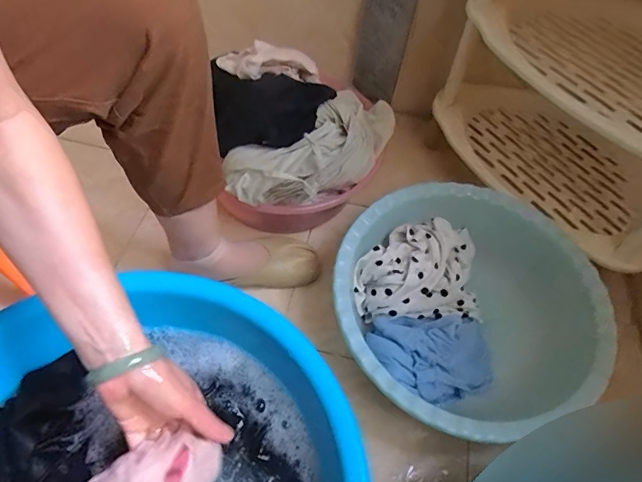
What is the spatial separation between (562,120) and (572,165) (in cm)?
9.9

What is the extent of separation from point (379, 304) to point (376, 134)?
0.939 ft

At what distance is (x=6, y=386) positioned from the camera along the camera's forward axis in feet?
1.68

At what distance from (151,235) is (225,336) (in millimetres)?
277

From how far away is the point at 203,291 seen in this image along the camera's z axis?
522mm

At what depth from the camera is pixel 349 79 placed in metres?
0.89

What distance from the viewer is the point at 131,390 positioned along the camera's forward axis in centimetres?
36.7

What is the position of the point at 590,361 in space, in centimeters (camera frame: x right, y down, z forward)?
(36.3, 16.2, 58.0)

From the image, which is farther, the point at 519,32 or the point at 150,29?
the point at 519,32

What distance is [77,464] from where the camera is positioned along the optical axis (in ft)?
1.55

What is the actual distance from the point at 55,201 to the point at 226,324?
0.939ft

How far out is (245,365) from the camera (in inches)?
21.73

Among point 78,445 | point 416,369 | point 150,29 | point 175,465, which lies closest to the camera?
point 150,29

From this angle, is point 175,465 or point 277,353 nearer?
point 175,465

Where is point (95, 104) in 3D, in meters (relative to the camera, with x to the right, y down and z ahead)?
(-0.192, -0.116, 0.366)

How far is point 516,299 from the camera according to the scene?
2.150 feet

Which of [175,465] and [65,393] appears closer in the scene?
[175,465]

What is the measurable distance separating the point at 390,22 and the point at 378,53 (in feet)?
0.22

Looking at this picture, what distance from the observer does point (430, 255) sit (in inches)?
25.03

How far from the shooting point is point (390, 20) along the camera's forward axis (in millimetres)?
767

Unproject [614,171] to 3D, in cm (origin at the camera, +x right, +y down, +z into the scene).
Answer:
(54.3, -12.8, 79.7)

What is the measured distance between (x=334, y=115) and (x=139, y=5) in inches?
13.90

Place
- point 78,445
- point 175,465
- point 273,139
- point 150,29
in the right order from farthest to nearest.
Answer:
point 273,139
point 78,445
point 175,465
point 150,29
